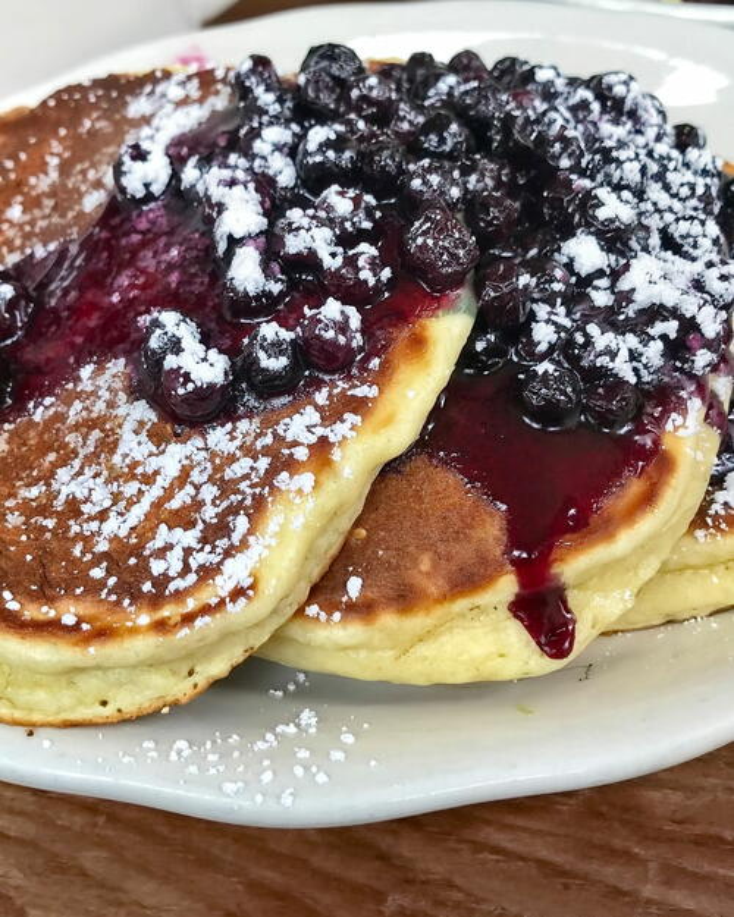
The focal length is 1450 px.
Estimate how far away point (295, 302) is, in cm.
25.2
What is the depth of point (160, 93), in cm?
31.1
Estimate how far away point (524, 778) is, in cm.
23.2
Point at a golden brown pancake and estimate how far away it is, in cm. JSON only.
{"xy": [467, 578], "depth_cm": 24.0}
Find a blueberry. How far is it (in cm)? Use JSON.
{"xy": [439, 248], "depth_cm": 24.7}
